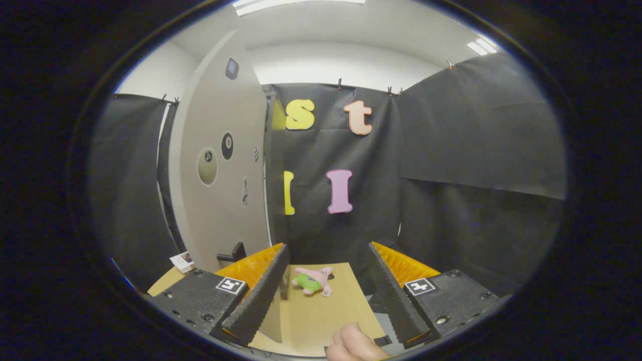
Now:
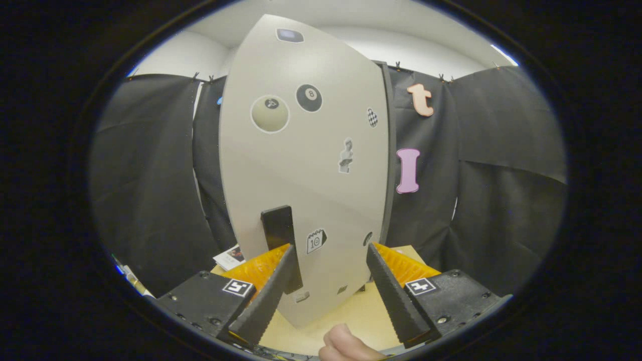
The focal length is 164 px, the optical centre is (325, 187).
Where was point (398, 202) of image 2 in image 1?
[332, 222]
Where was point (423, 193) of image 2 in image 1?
[361, 213]
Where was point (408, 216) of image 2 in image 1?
[344, 237]
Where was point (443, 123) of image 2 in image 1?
[385, 139]
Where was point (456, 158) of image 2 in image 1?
[399, 175]
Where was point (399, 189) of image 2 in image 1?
[330, 210]
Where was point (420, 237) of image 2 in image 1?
[362, 257]
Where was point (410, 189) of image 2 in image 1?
[342, 209]
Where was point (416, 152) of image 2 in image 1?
[348, 173]
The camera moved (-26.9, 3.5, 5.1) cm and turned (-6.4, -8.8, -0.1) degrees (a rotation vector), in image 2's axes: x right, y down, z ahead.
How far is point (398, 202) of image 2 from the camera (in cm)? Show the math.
In image 1: (332, 222)
Lens distortion: too large to triangulate
Estimated depth ≈ 98.5 cm
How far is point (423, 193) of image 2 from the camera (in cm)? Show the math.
In image 1: (361, 213)
Lens distortion: too large to triangulate
Estimated depth ≈ 95.0 cm
